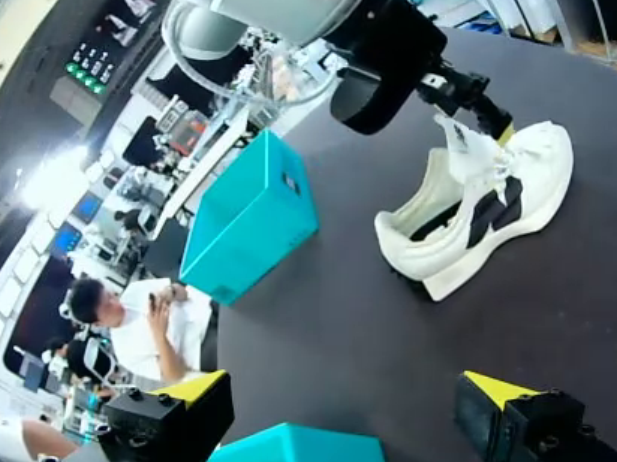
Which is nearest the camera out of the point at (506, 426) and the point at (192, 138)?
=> The point at (506, 426) is closer to the camera.
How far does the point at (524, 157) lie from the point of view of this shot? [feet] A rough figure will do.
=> 1 foot, roughly.
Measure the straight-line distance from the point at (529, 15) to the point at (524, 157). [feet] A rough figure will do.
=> Roughly 6 feet in a straight line.
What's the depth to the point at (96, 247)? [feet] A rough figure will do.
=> Maybe 18 feet.
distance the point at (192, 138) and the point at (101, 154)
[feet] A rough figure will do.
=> About 7 feet.
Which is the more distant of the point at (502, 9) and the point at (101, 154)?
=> My answer is the point at (101, 154).
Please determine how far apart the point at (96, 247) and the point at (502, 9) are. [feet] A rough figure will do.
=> They're about 23 feet apart.
